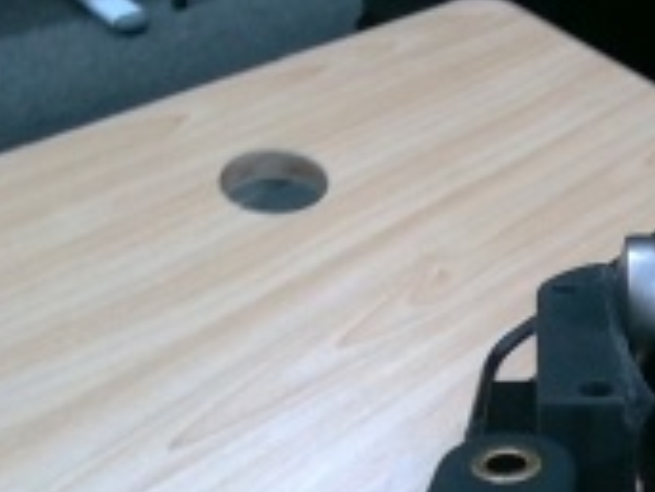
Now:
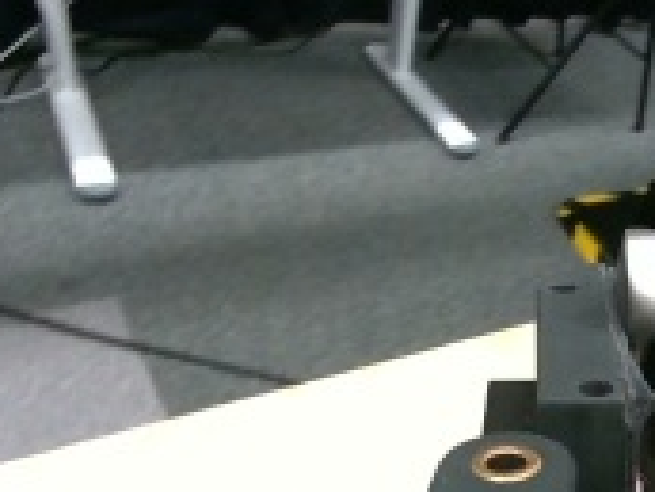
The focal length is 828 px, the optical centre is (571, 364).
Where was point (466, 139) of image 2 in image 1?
[130, 10]
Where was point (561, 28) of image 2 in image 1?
out of view
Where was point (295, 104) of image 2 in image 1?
out of view
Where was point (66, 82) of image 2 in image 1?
out of view
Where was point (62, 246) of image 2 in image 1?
out of view
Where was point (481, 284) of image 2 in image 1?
hidden
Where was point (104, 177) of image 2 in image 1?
out of view
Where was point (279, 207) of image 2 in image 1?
out of view
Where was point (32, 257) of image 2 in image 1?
out of view
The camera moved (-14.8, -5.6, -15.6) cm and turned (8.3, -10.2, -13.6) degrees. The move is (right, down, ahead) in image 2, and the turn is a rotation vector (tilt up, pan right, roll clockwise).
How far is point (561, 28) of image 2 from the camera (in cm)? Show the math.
Same point in image 1: out of view, so can't triangulate
Depth by eye: about 247.0 cm
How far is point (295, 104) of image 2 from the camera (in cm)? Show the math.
Same point in image 1: out of view, so can't triangulate
Depth by eye: about 191.7 cm
